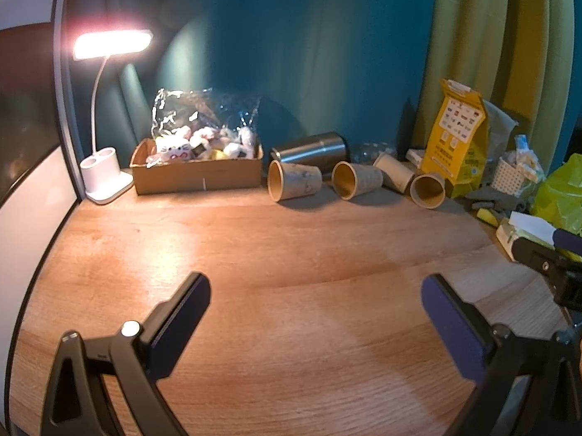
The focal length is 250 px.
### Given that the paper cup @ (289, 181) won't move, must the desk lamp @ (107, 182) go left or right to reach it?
right

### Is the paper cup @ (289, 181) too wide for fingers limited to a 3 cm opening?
yes

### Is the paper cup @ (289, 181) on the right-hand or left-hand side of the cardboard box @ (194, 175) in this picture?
right

